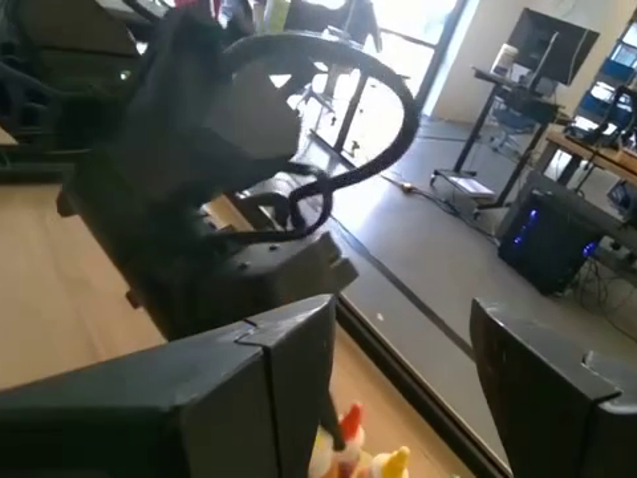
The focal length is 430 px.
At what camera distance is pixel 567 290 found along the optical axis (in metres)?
2.676

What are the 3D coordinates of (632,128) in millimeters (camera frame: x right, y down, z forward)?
(2111, -749, 2656)

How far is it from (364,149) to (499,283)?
1738 mm

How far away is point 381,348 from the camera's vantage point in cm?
50.0

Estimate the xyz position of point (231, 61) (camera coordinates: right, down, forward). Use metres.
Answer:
(-0.038, -0.078, 0.195)

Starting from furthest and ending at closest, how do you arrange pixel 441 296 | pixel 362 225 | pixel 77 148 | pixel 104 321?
pixel 362 225 > pixel 441 296 > pixel 104 321 > pixel 77 148

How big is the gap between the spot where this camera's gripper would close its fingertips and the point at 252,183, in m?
0.117

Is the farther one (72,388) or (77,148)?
(77,148)

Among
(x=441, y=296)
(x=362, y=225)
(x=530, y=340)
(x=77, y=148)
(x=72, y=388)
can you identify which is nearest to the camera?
(x=72, y=388)

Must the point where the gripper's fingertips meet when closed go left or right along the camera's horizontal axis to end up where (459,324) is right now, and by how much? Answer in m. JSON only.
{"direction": "right", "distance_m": 0.680}

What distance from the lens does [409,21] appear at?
4.672 metres

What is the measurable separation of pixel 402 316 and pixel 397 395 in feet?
5.147

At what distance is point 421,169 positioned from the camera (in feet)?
12.567

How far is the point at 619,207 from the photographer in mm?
2729

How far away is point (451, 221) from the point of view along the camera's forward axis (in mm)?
3092

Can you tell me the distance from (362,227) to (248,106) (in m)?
2.434

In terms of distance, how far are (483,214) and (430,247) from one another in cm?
96.3

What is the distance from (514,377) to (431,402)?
41.4 cm

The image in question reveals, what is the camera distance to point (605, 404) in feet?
0.174

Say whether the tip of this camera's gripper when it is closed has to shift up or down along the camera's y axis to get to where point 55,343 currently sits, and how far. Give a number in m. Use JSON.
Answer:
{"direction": "down", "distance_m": 0.075}

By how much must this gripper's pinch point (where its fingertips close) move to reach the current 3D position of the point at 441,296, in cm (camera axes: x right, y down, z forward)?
(63.0, 28.7, 211.5)

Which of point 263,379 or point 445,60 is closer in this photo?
point 263,379

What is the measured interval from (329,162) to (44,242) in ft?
9.431

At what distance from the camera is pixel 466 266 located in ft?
8.493

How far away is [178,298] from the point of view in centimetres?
22.0

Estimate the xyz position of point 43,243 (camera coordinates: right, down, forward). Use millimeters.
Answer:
(-304, 5, 512)

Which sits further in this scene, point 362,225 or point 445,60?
point 445,60
